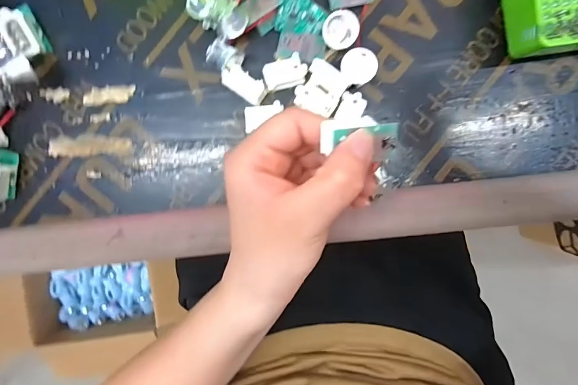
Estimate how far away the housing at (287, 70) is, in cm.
23.4
